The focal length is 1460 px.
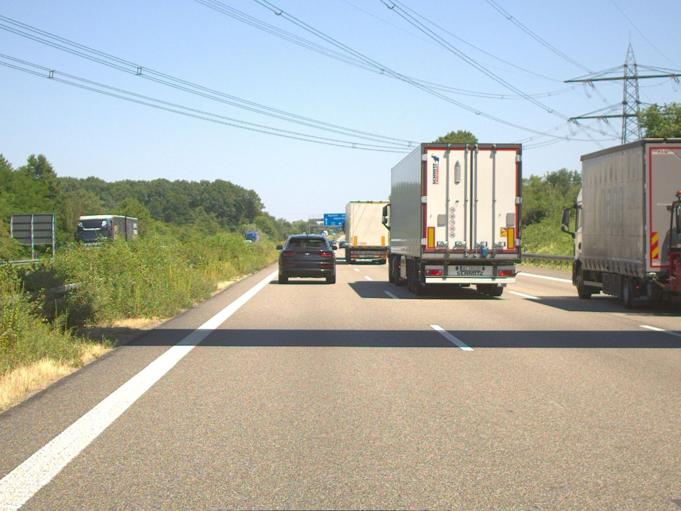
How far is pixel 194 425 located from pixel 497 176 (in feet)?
83.1

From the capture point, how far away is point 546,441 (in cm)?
1126

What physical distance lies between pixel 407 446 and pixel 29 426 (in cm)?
318

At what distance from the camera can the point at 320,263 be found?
160ft

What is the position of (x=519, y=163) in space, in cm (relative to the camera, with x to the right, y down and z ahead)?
(448, -229, 3649)

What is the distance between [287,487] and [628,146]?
25.6 m

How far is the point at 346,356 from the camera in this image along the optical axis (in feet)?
62.7

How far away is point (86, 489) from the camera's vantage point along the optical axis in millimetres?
8979

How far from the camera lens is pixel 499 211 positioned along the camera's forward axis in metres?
36.6

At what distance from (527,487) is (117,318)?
16.9 m

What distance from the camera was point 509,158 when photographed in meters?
36.5

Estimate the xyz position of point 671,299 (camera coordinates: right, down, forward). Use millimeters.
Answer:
(7090, 929, 31286)

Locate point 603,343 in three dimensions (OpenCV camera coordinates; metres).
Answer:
(3.97, 1.31, 22.06)

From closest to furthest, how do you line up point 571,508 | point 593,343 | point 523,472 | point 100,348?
point 571,508, point 523,472, point 100,348, point 593,343

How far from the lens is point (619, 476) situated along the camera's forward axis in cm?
964

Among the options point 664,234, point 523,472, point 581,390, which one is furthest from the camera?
point 664,234

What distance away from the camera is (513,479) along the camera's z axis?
30.8 ft

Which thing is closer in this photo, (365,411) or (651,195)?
(365,411)

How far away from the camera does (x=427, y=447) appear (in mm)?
10798

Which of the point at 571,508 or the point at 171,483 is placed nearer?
the point at 571,508

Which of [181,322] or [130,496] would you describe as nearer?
[130,496]

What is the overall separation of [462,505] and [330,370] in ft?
28.4

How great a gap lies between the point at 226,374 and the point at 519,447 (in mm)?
6297
